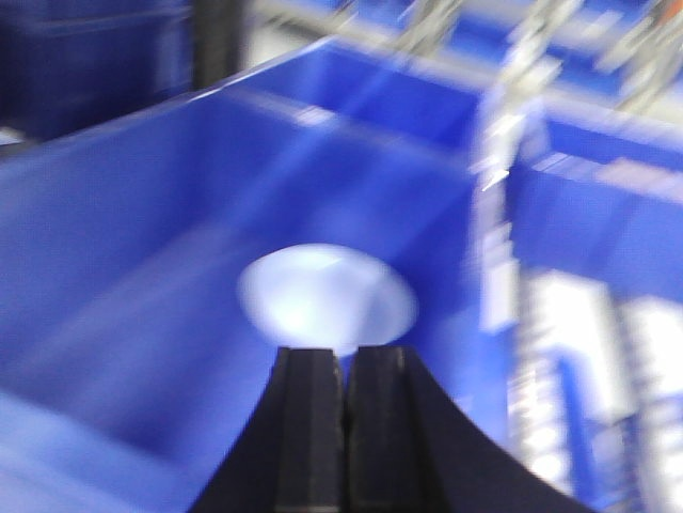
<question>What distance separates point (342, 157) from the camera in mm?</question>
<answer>613 millimeters</answer>
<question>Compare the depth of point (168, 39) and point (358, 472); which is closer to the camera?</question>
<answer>point (358, 472)</answer>
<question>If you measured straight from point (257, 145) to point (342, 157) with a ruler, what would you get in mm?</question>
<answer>103 millimeters</answer>
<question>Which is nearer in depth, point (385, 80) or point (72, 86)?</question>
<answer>point (72, 86)</answer>
